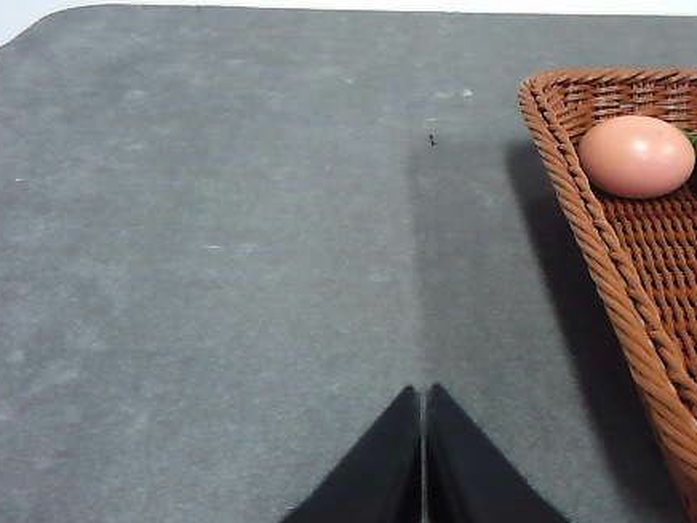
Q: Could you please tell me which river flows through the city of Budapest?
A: The Danube
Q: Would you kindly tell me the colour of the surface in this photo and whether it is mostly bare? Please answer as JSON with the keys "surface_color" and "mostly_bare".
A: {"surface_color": "grey", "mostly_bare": true}
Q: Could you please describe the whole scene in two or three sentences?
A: A brown woven basket sits at the right edge of a mostly bare, mottled grey surface, with a pinkish-tan egg inside it and a bit of something green just visible beside the egg. The dark tips of a gripper point into view from the bottom of the photo.
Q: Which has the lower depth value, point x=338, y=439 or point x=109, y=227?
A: Point x=338, y=439.
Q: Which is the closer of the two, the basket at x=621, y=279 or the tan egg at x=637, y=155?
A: The basket.
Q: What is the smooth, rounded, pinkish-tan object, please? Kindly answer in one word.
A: Egg
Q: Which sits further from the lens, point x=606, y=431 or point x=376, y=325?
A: Point x=376, y=325.
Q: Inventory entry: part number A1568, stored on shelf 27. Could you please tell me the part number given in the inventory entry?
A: A1568
